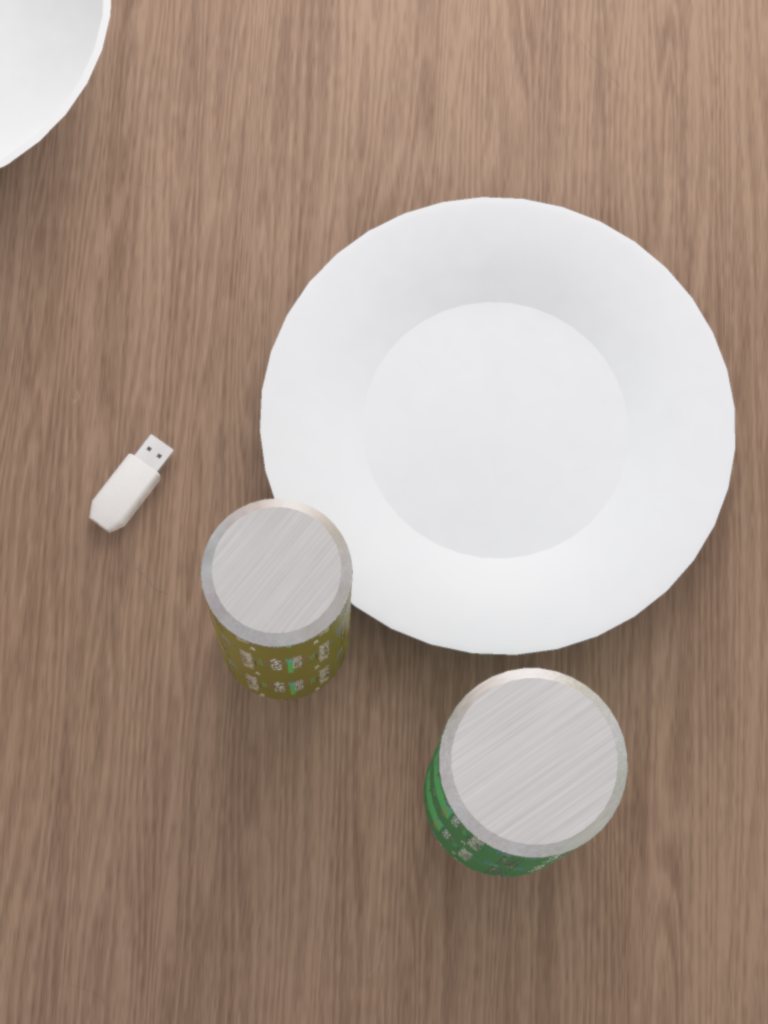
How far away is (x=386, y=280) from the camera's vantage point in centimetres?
84.6

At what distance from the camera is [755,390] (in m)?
0.851

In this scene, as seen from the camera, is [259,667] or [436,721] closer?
[259,667]

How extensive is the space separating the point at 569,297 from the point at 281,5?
0.188 m

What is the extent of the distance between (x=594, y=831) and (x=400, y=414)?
0.742 ft

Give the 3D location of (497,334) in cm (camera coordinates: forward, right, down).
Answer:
(85.0, 4.9, -7.6)

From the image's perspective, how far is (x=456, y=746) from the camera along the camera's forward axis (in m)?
0.689

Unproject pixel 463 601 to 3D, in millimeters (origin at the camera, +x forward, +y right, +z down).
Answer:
(813, 33, 37)

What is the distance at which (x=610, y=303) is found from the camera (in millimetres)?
848

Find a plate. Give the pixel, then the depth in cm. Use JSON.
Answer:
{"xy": [501, 423], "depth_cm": 84.0}

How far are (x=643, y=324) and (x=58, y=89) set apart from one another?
27.0 cm

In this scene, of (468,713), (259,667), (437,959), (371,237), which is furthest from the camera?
(371,237)

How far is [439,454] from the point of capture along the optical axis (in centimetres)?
83.6

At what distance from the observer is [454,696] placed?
816mm

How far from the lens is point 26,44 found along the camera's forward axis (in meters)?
0.874

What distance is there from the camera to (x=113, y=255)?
0.858 metres

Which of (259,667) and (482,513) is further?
(482,513)

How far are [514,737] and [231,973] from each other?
0.178 meters
